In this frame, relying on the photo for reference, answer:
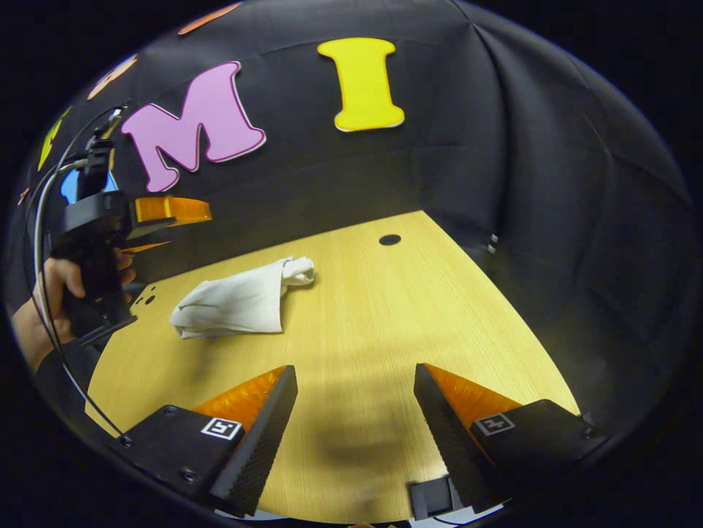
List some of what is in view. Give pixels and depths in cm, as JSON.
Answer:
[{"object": "table", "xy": [394, 330], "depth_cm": 33.0}]

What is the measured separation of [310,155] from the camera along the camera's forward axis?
49.9 centimetres

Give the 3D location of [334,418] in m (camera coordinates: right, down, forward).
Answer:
(-0.021, 0.210, 0.226)

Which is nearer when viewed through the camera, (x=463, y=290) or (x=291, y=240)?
(x=463, y=290)

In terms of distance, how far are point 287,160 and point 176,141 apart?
299 mm

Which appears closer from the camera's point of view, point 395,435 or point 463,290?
point 395,435

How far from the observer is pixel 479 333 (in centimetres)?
28.0

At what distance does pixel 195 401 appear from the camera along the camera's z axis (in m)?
0.26

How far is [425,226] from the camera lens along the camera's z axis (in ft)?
1.90

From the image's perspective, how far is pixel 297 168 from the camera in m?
0.52

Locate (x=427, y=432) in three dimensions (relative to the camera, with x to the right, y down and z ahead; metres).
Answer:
(0.084, 0.208, 0.184)

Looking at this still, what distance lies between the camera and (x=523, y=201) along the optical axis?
499mm

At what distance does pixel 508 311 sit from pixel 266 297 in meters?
0.42

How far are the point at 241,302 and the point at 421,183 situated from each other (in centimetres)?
56.9

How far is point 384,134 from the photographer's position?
490mm

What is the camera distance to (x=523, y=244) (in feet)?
1.78

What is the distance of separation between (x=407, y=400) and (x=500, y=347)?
14.5 cm

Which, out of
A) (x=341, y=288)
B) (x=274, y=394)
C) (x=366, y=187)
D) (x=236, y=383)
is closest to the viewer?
(x=274, y=394)
